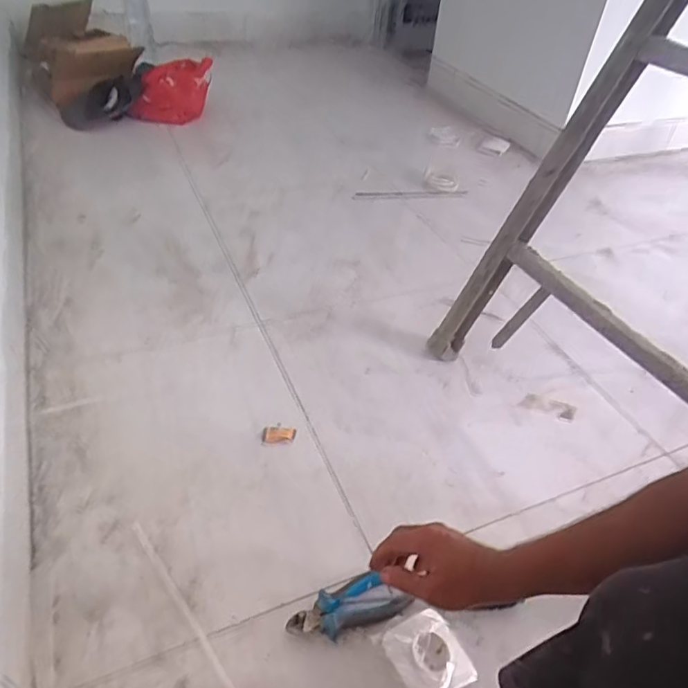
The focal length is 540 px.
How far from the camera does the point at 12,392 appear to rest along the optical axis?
76.5 cm

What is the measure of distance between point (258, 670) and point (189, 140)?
1.567 metres

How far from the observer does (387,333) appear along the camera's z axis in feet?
3.366

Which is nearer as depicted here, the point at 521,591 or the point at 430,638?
the point at 521,591

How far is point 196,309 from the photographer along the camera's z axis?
1.040 metres

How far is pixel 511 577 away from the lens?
1.651 feet

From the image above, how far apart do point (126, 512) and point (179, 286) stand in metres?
0.506

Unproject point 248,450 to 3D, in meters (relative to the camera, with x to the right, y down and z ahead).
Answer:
(-0.141, 0.158, 0.808)

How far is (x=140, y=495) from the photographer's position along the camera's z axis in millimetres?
738

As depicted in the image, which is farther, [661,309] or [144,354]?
[661,309]

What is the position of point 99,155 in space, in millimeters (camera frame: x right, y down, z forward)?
(-738, -569, 1639)

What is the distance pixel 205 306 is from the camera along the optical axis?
1050 millimetres

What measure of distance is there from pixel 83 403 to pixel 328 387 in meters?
0.381

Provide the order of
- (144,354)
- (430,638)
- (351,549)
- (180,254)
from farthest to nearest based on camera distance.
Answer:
1. (180,254)
2. (144,354)
3. (351,549)
4. (430,638)

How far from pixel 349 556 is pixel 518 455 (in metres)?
0.323

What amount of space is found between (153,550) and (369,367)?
0.448 m

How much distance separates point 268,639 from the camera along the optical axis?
1.901ft

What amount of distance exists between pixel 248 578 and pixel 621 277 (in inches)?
42.32

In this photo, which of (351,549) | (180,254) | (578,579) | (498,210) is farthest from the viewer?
(498,210)

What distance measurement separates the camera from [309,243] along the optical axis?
4.101 ft

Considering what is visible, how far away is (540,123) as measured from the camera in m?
1.797

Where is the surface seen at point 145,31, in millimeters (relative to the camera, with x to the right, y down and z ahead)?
(-774, -1219, 2119)

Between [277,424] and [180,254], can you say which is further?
[180,254]
